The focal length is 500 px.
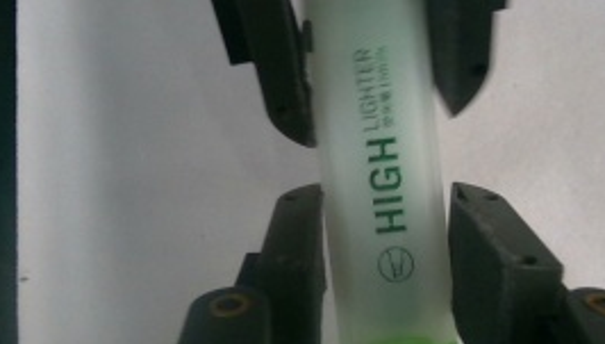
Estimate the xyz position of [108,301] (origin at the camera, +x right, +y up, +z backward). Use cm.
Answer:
(-5.4, -3.6, -14.0)

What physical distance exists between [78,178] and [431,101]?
0.354 ft

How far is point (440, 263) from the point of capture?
0.272 feet

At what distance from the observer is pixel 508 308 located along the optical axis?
0.221 feet

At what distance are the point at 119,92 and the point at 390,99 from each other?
3.84 inches

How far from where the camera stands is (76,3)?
0.159m

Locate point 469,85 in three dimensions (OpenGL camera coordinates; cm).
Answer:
(3.1, 1.6, -9.0)

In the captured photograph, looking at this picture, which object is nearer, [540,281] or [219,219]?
[540,281]

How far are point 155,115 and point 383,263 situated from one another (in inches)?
3.69

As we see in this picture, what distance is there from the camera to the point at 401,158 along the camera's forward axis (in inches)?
3.27

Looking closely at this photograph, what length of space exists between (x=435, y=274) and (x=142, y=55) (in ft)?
0.371

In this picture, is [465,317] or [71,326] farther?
[71,326]

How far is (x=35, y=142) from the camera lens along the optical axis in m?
0.152

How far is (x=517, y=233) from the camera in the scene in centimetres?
7.5

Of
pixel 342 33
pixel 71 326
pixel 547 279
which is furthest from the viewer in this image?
pixel 71 326

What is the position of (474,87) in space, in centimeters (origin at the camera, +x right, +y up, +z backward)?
(3.2, 1.6, -9.0)

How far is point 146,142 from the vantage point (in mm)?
149

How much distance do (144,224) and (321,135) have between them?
77 millimetres

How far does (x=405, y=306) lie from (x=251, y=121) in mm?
82

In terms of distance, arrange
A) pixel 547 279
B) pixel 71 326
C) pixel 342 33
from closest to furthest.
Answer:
pixel 547 279 < pixel 342 33 < pixel 71 326

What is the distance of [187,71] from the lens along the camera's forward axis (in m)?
0.152

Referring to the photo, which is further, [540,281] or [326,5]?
[326,5]

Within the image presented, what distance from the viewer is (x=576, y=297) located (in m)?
0.067
